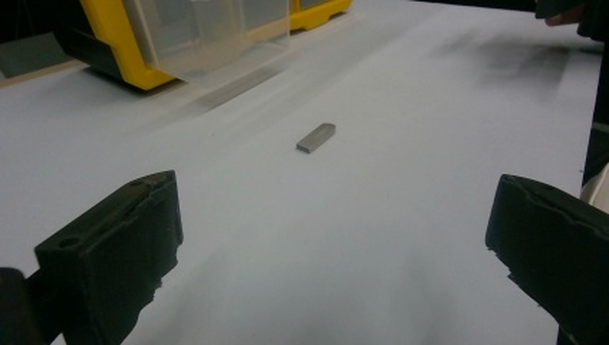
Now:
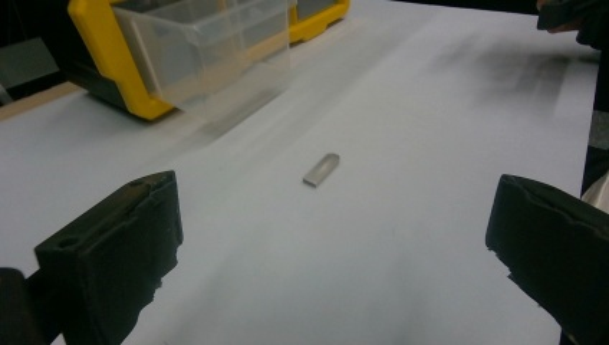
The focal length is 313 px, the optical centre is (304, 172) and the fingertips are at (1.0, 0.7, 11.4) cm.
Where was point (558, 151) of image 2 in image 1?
[560, 131]
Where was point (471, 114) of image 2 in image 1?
[471, 95]
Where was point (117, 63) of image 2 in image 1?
[113, 26]
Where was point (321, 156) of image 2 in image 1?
[317, 125]
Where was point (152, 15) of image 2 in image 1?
out of view
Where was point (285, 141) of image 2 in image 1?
[280, 112]
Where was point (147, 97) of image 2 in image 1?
[143, 65]
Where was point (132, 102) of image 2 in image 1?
[127, 70]
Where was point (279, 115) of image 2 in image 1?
[276, 91]
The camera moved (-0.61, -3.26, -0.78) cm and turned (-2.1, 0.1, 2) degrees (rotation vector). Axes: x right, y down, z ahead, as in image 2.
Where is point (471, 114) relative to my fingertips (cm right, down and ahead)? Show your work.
In image 1: (471, 95)
Lens distortion: small
With the camera's turn undone = (471, 95) rotated by (2.1, -0.1, -2) degrees = (469, 77)
Shift in y = 77 - 114 = -37 px
Pixels from centre = 77 - 172 = -95 px
Depth = (focal length * move down - pixels from centre * move ahead) / shift = (313 * (-3.26) - (-95) * (-0.78)) / (-37) = (-1020.38 - 74.1) / (-37) = -1094.48 / (-37) = 29.6 cm
Right of the camera ≈ 16.0 cm
Down from the camera ≈ -5.6 cm
From the fingertips = (right, down, depth) - fingertips = (16.0, -5.6, 29.6) - (1.0, 0.7, 11.4) = (15.0, -6.3, 18.2) cm
Would closing now pinch that exact spot? no
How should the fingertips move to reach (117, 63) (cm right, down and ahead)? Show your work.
In image 1: (113, 26)
Lens distortion: small
With the camera's turn undone = (113, 26) rotated by (2.1, -0.1, -2) degrees = (104, 19)
Shift in y = 19 - 63 = -44 px
Pixels from centre = 19 - 172 = -153 px
Depth = (focal length * move down - pixels from centre * move ahead) / shift = (313 * (-3.26) - (-153) * (-0.78)) / (-44) = (-1020.38 - 119.34) / (-44) = -1139.72 / (-44) = 25.9 cm
Right of the camera ≈ -15.7 cm
Down from the camera ≈ -9.1 cm
From the fingertips = (right, down, depth) - fingertips = (-15.7, -9.1, 25.9) - (1.0, 0.7, 11.4) = (-16.7, -9.8, 14.5) cm
Would closing now pinch that exact spot? no
